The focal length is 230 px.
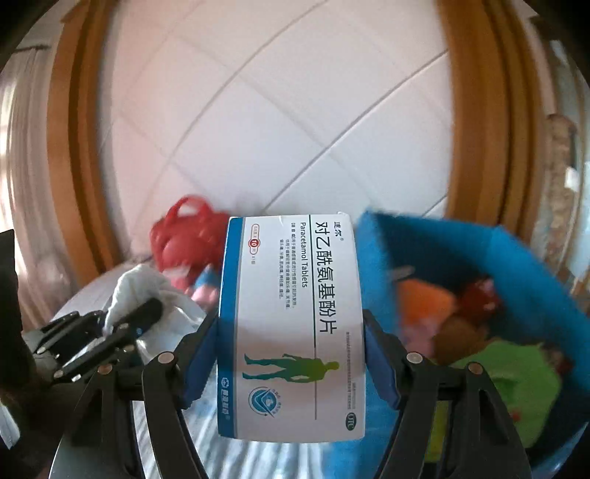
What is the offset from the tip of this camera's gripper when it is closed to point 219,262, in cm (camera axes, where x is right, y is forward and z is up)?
(-22.1, 54.9, 0.4)

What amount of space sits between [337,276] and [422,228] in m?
0.477

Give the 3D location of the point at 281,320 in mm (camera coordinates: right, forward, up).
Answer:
(-4, 103, -32)

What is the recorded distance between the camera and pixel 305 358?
0.095 meters

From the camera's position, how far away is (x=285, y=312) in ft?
0.342

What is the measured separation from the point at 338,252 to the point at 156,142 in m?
0.920

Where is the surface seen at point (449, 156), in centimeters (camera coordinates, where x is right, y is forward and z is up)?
(56.7, 61.5, 34.3)

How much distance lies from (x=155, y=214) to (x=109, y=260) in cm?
37.2

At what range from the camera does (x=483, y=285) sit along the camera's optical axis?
1.257 feet

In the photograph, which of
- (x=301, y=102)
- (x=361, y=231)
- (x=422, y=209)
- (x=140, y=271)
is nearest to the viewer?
(x=140, y=271)

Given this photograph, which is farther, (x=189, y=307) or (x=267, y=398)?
(x=189, y=307)

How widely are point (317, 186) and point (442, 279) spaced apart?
19.18 inches

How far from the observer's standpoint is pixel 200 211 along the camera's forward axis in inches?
26.10

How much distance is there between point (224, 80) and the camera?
23.47 inches

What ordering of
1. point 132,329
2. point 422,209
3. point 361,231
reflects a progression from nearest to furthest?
point 132,329, point 361,231, point 422,209

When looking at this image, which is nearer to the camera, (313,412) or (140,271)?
(313,412)

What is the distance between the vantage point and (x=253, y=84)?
1.973 ft

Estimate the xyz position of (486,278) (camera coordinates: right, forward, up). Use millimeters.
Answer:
(505, 425, -68)

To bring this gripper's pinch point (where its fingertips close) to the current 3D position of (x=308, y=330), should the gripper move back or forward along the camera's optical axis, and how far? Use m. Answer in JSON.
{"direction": "back", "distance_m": 0.029}

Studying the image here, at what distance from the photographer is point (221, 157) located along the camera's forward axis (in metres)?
0.727

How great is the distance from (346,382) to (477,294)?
495 mm

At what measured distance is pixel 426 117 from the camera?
1.880 ft

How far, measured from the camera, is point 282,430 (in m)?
0.080

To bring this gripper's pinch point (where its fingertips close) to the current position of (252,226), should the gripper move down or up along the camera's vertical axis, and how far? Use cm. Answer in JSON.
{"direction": "up", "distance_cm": 5.1}

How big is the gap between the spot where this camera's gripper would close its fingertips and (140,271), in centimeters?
11.3

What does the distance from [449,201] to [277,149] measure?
0.613 meters

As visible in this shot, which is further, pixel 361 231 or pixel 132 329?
pixel 361 231
